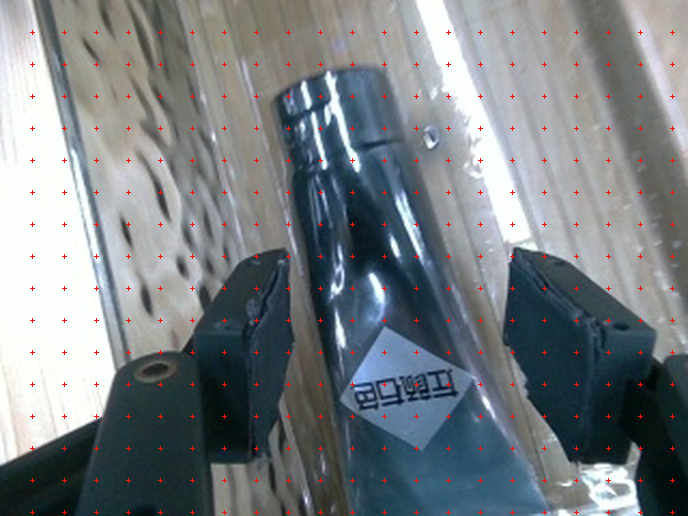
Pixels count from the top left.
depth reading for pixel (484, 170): 15.5 cm
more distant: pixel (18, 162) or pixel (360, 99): pixel (18, 162)
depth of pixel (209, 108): 17.7 cm
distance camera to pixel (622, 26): 14.8 cm
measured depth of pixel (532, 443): 14.7 cm
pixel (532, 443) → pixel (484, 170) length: 9.0 cm
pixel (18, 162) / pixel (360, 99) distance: 15.2 cm
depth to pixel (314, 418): 16.1 cm
